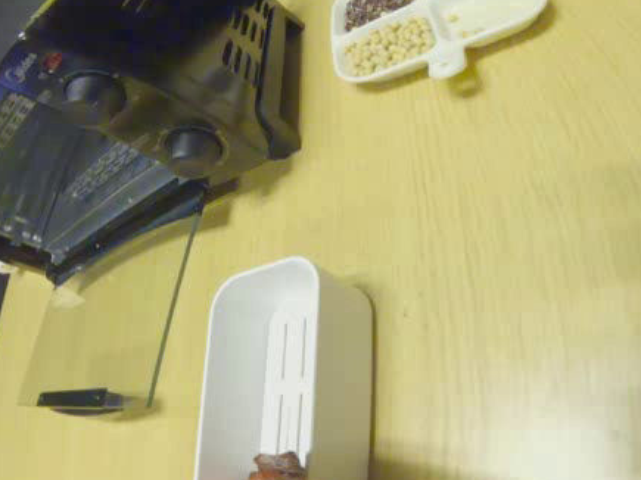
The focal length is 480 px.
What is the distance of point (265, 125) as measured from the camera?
0.301m

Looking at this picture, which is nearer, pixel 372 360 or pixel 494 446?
pixel 494 446

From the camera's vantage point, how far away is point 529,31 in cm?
24.0

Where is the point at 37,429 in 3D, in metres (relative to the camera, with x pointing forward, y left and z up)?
(0.420, 0.317, -0.233)

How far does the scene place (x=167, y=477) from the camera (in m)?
0.256

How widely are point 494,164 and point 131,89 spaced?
0.643ft

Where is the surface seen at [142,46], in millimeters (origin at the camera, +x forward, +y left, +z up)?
(238, 98, 132)

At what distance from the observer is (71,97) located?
0.726ft

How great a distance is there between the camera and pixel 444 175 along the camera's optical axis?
240 mm

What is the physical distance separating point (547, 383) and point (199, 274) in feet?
0.829

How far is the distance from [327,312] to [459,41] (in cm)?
19.8

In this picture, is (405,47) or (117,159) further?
(117,159)

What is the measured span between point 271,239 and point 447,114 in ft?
0.462

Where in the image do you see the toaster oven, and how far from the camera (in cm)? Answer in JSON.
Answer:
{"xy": [127, 117], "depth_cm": 25.5}

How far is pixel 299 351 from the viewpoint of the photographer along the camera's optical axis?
0.760ft

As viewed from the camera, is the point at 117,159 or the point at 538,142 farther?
the point at 117,159

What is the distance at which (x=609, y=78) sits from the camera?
19.7 cm

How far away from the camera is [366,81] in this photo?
31.2cm

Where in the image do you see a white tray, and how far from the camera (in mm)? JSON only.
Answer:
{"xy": [286, 360], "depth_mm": 233}
